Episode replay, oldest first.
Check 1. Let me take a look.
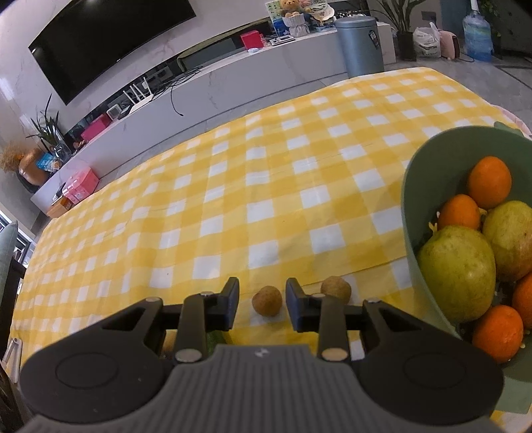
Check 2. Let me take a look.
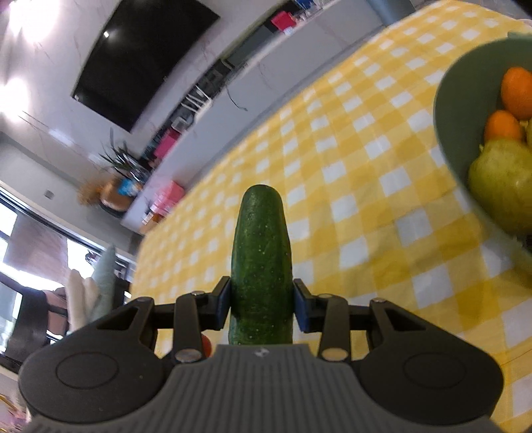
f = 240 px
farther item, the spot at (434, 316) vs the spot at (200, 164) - the spot at (200, 164)
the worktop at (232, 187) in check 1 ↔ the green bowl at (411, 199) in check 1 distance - 221 millimetres
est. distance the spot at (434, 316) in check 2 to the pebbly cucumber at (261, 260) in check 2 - 134 millimetres
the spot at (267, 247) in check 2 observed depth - 123 millimetres
